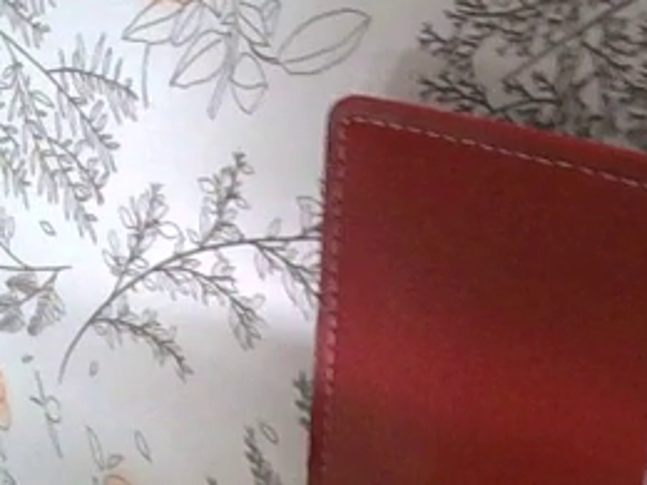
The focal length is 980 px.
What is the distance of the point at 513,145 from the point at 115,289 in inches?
4.35

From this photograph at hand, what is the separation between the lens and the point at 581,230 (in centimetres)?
11.6

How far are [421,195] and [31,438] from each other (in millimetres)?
151

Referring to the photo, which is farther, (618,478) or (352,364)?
(352,364)

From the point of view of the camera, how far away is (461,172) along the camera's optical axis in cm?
12.9

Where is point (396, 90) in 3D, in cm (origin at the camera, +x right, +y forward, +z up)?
(1.1, 14.6, 2.2)

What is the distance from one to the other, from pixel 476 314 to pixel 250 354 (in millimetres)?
61

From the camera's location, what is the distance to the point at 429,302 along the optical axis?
0.443ft

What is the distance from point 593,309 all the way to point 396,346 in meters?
0.03

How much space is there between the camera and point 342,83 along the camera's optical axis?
0.15 metres

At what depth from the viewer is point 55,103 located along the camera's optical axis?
0.21 metres

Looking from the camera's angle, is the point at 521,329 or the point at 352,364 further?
the point at 352,364

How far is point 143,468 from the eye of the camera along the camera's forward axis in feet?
0.69

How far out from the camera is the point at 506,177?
124 millimetres

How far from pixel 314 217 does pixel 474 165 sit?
41 millimetres

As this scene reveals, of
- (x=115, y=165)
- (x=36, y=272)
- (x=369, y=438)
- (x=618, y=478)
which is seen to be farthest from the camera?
(x=36, y=272)

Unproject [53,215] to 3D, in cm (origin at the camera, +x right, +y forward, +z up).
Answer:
(-6.0, 22.2, 0.6)

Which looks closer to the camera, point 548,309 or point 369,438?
point 548,309

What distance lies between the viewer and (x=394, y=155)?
0.14 m

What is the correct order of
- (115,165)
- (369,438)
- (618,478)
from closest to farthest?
(618,478)
(369,438)
(115,165)

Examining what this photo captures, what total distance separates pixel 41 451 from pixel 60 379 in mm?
24

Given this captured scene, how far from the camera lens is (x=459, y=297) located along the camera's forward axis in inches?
5.16

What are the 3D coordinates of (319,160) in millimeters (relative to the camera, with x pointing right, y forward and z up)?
(0, 160, 13)
